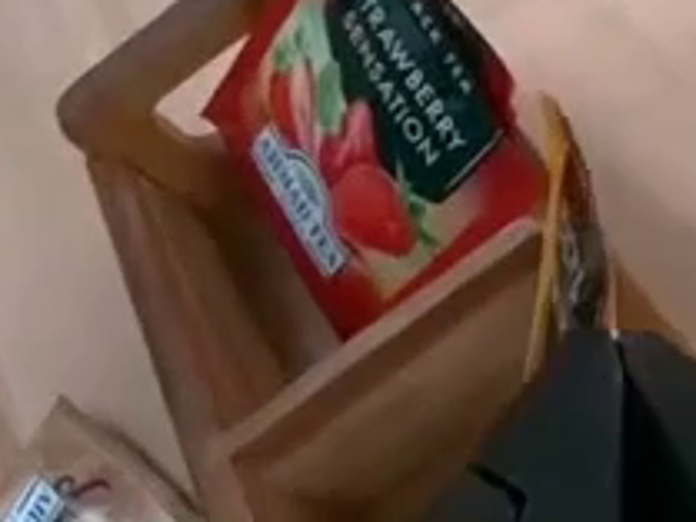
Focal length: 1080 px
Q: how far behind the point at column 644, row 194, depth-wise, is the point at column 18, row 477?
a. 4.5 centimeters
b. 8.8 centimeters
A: a.
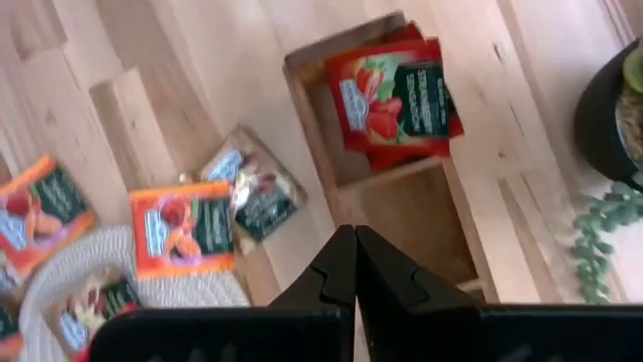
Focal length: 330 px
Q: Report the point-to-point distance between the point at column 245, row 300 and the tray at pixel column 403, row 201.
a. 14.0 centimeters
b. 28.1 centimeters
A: a.
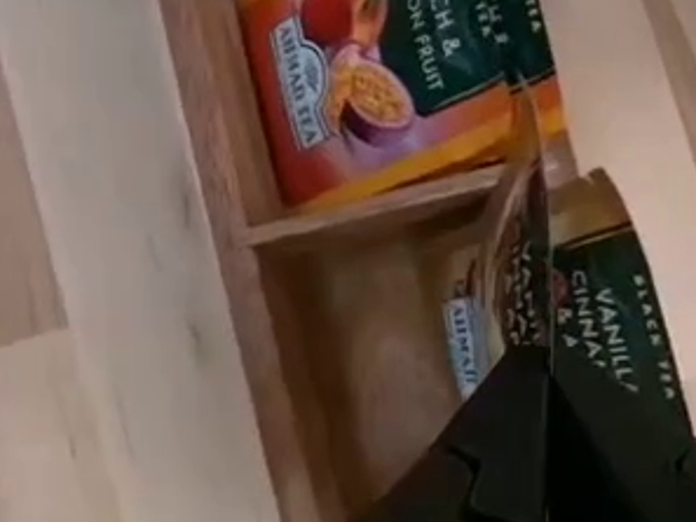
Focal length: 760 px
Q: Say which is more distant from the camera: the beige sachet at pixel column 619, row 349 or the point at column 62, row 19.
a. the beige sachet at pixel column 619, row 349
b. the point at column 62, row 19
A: b.
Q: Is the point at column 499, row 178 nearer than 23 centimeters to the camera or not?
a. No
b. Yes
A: b.
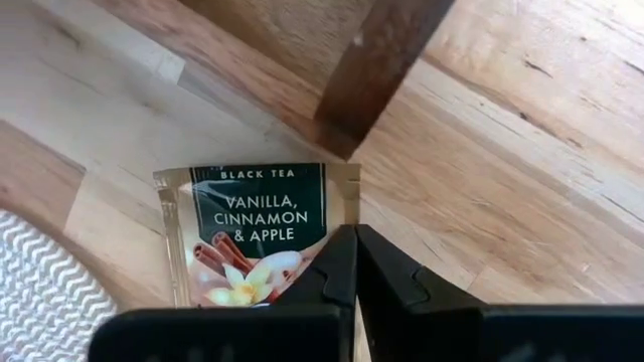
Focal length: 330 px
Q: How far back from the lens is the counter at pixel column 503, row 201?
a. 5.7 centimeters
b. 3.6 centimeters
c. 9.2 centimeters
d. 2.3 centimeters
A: c.
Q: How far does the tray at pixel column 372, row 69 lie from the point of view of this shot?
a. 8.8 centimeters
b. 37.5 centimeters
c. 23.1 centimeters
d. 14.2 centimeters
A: a.
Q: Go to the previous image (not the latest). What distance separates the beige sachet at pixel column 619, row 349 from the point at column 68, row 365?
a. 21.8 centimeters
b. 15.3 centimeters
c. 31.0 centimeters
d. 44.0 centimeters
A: b.
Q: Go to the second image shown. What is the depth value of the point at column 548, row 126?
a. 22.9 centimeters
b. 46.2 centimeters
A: a.
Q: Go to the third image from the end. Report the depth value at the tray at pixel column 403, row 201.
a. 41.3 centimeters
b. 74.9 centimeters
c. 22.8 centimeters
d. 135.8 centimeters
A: c.
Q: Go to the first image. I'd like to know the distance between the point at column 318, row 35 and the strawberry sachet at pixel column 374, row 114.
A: 2.1 centimeters
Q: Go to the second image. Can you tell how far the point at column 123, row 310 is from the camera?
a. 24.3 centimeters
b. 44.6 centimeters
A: a.
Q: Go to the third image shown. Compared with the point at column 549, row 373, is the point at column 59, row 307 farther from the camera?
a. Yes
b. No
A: a.
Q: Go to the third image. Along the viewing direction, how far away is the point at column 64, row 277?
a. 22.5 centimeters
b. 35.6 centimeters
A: a.
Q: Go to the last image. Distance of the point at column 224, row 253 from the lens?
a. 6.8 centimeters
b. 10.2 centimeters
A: b.
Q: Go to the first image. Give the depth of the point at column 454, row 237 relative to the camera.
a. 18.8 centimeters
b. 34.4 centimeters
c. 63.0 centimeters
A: a.
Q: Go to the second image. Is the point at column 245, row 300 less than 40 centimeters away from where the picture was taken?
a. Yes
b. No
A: a.
